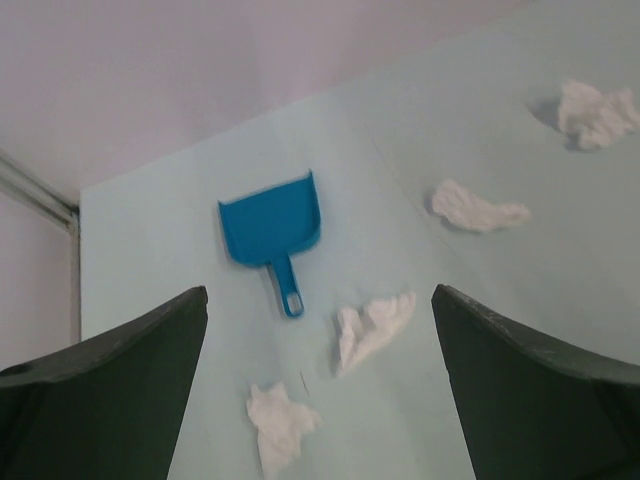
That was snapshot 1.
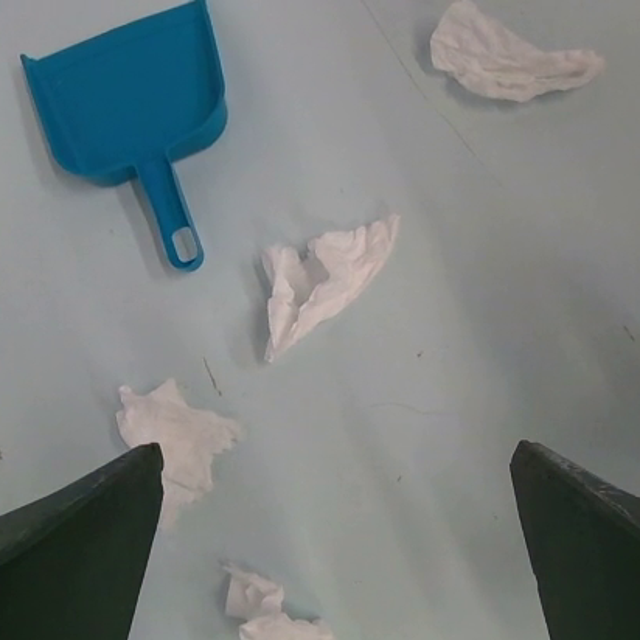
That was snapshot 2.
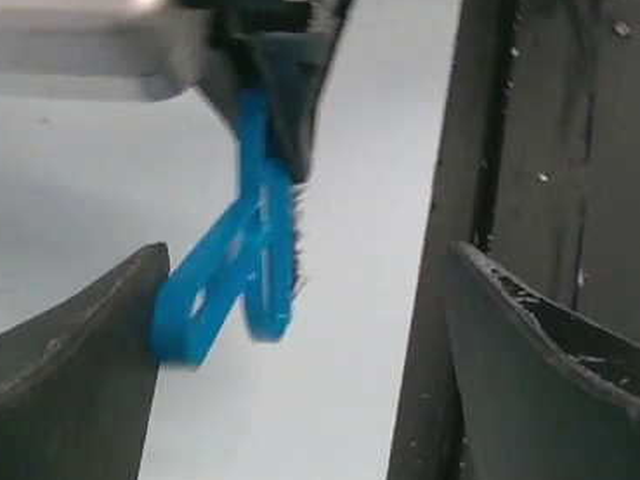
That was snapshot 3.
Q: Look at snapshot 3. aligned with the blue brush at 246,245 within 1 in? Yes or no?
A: No
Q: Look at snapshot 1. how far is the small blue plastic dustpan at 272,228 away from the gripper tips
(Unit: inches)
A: 13.1
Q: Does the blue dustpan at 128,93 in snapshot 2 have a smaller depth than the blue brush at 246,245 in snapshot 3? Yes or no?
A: No
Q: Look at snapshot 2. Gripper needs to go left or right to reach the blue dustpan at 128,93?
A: left
